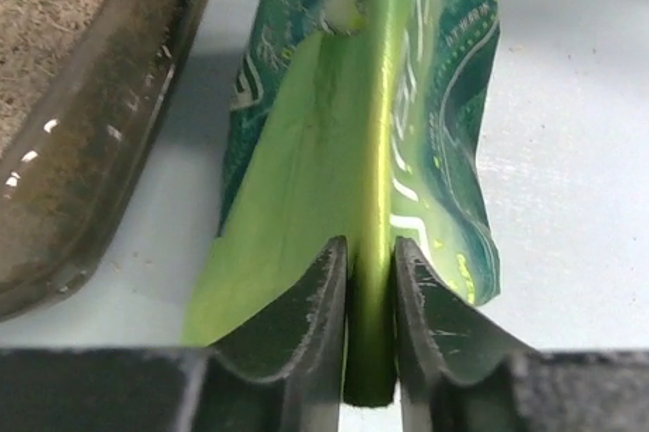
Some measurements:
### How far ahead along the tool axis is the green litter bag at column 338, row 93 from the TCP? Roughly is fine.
52 mm

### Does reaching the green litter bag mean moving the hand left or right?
left

